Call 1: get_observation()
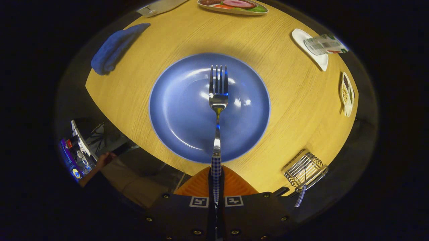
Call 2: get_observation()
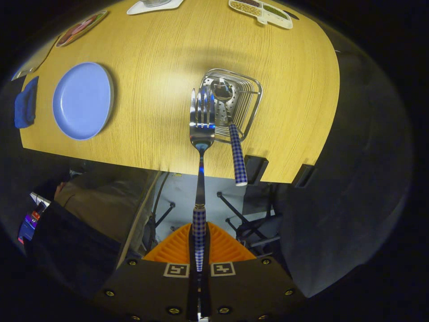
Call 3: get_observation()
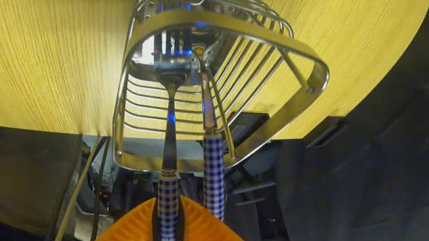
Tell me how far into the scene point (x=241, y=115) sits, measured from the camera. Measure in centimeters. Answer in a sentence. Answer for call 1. I'd estimate 18.3 cm.
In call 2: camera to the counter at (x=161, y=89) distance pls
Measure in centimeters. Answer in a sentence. The counter at (x=161, y=89) sits about 22.7 cm away.
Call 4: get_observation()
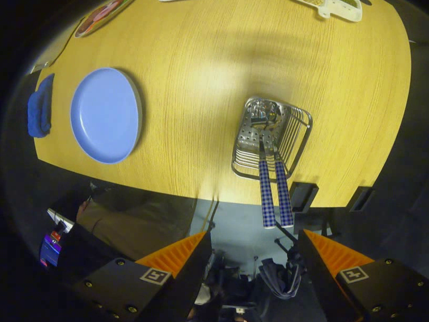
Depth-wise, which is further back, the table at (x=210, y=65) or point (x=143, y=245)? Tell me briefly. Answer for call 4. Farther: point (x=143, y=245)
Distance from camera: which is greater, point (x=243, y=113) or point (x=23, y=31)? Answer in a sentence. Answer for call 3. It's point (x=243, y=113).
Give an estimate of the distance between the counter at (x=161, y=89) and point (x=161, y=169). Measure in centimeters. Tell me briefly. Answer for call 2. approx 20.5 cm
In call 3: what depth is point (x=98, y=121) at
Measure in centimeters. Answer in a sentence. I'd estimate 25.8 cm.
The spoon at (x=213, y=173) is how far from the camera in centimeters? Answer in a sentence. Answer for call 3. The camera is 13.0 cm from the spoon at (x=213, y=173).
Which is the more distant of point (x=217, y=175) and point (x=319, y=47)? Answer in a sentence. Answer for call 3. Point (x=319, y=47) sits farther back.
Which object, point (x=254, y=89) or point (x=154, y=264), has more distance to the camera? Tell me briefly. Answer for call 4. Looks like point (x=254, y=89).
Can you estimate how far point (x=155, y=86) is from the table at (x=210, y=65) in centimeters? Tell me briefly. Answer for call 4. Just about 10.3 cm.
